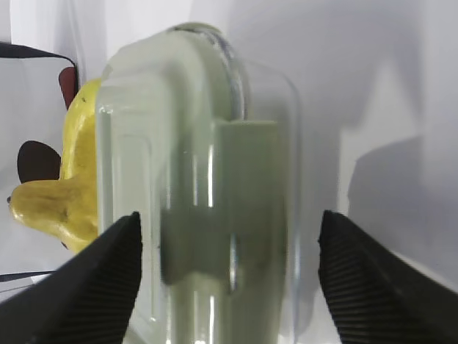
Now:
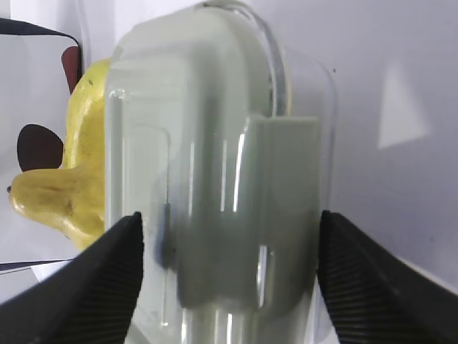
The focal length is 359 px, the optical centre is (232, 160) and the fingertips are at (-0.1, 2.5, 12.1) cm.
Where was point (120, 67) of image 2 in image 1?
[107, 85]
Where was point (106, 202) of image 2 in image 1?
[99, 208]
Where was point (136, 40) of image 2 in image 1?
[121, 61]
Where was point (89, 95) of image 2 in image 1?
[82, 111]
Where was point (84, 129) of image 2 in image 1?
[78, 143]
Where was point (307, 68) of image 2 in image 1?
[270, 78]
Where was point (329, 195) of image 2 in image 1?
[300, 194]
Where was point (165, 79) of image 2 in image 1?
[144, 95]
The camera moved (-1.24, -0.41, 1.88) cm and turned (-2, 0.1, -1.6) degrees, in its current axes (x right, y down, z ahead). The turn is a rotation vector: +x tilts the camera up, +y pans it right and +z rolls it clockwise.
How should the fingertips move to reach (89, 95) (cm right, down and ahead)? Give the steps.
In image 1: (82, 111)
Lens distortion: small
Corrected for the turn = (82, 111) rotated by (2, -0.1, 1.6) degrees = (82, 94)
Shift in x = 82 - 89 = -7 px, too small to triangulate
Depth by eye: about 25.6 cm
Right of the camera = (x - centre x) * depth / focal length = (89 - 232) * 25.6 / 359 = -10.2 cm
Down from the camera = (y - centre y) * depth / focal length = (95 - 160) * 25.6 / 359 = -4.6 cm
Offset = (right, down, depth) - fingertips = (-10.2, -4.6, 25.6) - (-0.1, 2.5, 12.1) = (-10.1, -7.1, 13.5) cm
Would closing now pinch that exact spot? no
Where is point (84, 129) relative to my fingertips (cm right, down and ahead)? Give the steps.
In image 1: (78, 143)
Lens distortion: small
Corrected for the turn = (78, 143) rotated by (2, -0.1, 1.6) degrees = (78, 126)
Shift in x = 78 - 84 = -6 px, too small to triangulate
Depth by eye: about 27.4 cm
Right of the camera = (x - centre x) * depth / focal length = (84 - 232) * 27.4 / 359 = -11.3 cm
Down from the camera = (y - centre y) * depth / focal length = (129 - 160) * 27.4 / 359 = -2.4 cm
Offset = (right, down, depth) - fingertips = (-11.3, -2.4, 27.4) - (-0.1, 2.5, 12.1) = (-11.2, -4.9, 15.3) cm
Would closing now pinch that exact spot? no
